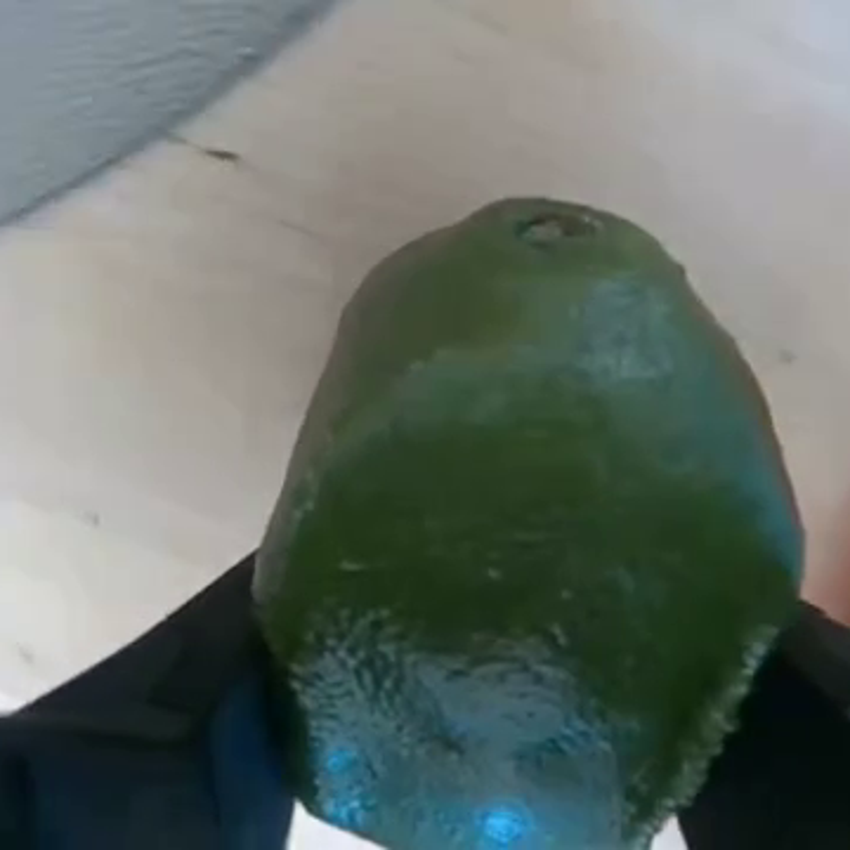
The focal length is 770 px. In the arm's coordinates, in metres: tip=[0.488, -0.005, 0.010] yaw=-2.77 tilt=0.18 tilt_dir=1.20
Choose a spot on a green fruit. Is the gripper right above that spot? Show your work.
Green fruit: pixel (532, 532)
Going straight down, the gripper lands at: (466, 555)
Error right in the picture ~ 0.006 m
Error up in the picture ~ 0.030 m
Picture right, in the arm's axes = (cos(yaw), sin(yaw)) = (cos(-2.77), sin(-2.77)) = (-0.932, -0.363)
Picture up, in the arm's axes = (-sin(yaw), cos(yaw)) = (0.363, -0.932)
Move = error right * picture right + error up * picture up = 0.006 * (-0.932, -0.363) + 0.030 * (0.363, -0.932) = (0.005, -0.030) m
New position = tip + move = (0.488, -0.005) + (0.005, -0.030) = (0.493, -0.035) m
Length of the move = sqrt(0.005**2 + (-0.030)**2) = 0.030 m
Lined up (within 0.02 m)? 0.030 >= 0.02, so no
